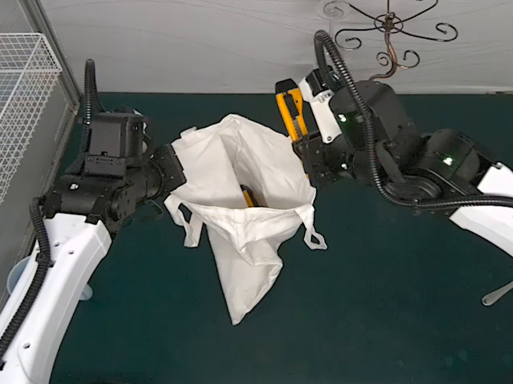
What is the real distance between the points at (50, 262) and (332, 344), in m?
0.545
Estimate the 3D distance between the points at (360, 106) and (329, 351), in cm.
54.8
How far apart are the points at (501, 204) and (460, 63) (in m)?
0.828
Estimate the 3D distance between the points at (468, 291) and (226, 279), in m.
0.457
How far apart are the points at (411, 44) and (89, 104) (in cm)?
58.4
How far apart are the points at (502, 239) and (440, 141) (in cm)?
11.1
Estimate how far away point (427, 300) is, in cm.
89.8
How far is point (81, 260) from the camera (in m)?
0.484
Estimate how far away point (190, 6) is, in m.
1.087
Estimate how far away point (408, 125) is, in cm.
51.3
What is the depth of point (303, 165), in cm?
62.4
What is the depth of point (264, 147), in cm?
81.9
